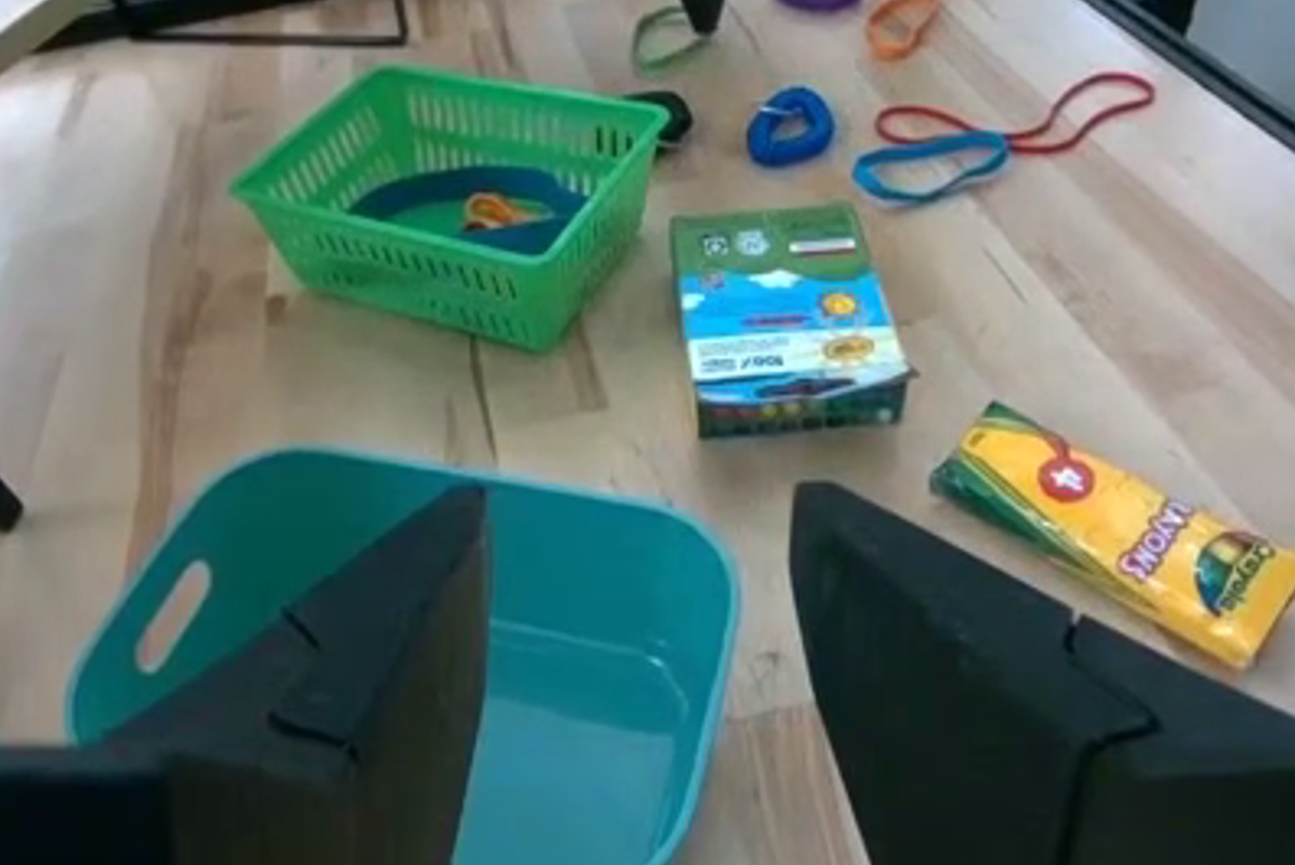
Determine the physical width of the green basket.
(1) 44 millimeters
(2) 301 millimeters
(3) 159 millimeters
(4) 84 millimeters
(3) 159 millimeters
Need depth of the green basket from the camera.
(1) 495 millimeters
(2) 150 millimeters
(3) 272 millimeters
(1) 495 millimeters
